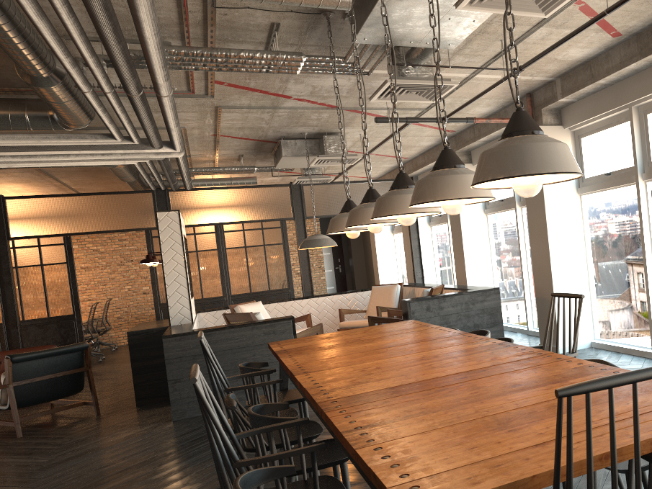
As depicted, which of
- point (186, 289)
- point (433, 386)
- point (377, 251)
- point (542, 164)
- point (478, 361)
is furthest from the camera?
point (377, 251)

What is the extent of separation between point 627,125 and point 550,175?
15.0 ft

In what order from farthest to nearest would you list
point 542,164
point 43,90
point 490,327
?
point 490,327 → point 43,90 → point 542,164

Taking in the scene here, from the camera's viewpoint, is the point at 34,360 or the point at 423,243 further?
the point at 423,243

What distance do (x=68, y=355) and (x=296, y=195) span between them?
4.58 metres

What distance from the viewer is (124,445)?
5.85 metres

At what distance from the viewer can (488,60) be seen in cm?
555

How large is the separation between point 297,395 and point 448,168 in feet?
8.29

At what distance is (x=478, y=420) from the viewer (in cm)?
193

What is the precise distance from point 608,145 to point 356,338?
12.1 feet

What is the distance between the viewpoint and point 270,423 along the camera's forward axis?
282 centimetres

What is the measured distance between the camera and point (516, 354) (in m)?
2.92

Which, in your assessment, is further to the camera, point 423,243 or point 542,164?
point 423,243

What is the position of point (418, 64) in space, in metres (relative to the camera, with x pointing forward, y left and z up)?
(4.61, -0.68, 1.37)

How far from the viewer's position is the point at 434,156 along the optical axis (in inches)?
409

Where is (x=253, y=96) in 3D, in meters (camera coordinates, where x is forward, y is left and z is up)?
(6.71, 0.68, 1.49)

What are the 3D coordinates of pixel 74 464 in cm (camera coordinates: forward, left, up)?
(551, 183, -172)

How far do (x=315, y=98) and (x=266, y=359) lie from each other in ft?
9.10

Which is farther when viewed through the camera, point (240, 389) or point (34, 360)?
point (34, 360)

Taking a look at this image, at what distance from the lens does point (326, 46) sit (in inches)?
204

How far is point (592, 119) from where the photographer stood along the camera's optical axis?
6176 mm

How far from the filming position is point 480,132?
27.5ft

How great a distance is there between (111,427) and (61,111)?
2960 millimetres
